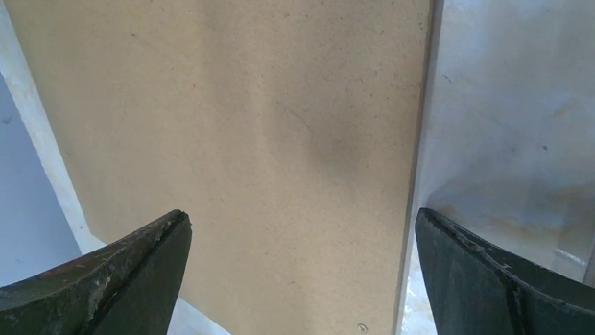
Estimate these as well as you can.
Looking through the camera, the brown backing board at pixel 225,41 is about 0.17 metres away.
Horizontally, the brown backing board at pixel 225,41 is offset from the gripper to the left.
